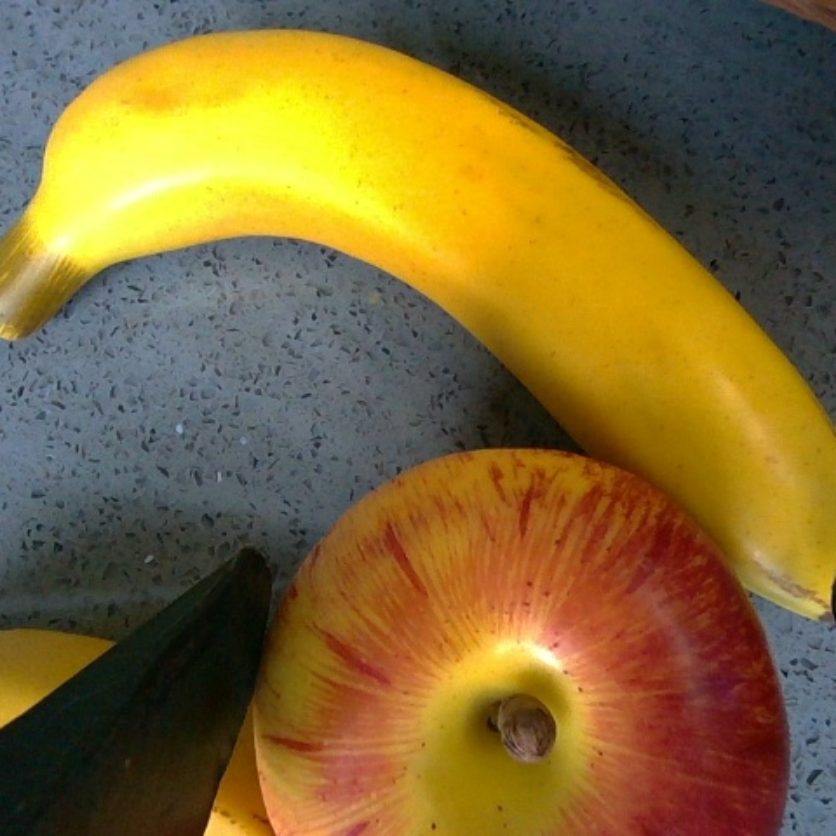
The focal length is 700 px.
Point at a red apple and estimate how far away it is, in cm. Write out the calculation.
Position in the image: (514, 645)
Edges: (267, 642), (765, 642)
Size in pixels = 765 - 267 = 498 px
Physical size ≈ 6.4 cm
Depth = focal length · physical size / size in pixels = 700 · 6.4 / 498 = 9.0 cm
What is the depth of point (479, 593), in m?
0.083
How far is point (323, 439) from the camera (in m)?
0.159
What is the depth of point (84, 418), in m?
0.168
